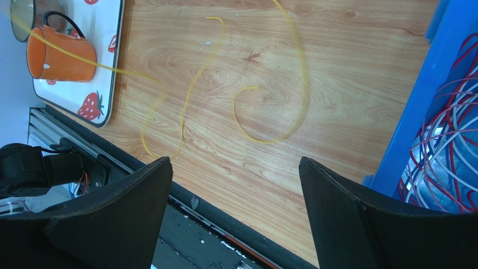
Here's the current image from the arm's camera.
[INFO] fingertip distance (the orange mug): 16.9 inches
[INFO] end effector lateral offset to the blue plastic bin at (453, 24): 4.0 inches right
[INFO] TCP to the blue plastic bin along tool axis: 1.1 inches
